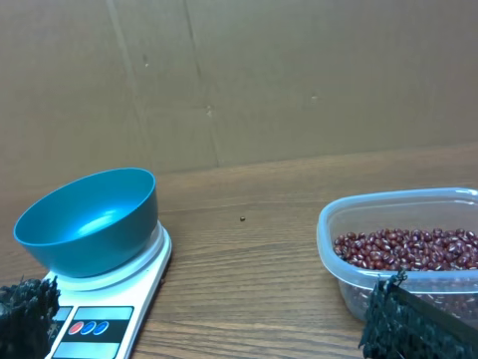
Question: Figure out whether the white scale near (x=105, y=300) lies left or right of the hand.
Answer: Left.

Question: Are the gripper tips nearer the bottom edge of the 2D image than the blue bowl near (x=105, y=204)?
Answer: Yes.

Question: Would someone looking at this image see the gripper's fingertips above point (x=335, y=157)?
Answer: No.

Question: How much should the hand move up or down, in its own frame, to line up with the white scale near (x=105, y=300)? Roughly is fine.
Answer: 0.19 metres down.

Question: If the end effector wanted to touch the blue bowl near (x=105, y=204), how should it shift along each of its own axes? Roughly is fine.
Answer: 0.16 metres left; 0.15 metres down; 0.33 metres forward.

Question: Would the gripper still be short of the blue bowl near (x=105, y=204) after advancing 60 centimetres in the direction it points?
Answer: No.

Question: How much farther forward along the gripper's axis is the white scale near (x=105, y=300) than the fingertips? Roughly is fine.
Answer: About 0.18 metres.

